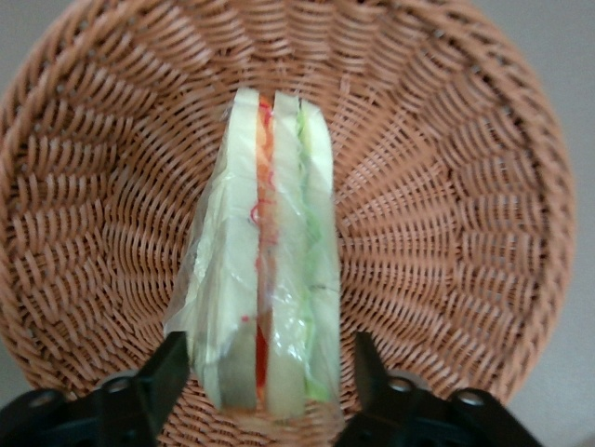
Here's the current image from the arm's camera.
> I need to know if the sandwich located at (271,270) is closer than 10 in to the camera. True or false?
true
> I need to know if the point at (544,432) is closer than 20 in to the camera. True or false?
true
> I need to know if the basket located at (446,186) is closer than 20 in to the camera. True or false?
true
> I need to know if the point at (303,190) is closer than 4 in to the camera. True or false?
false
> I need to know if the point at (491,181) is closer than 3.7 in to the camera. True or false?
false
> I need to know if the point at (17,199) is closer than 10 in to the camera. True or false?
true
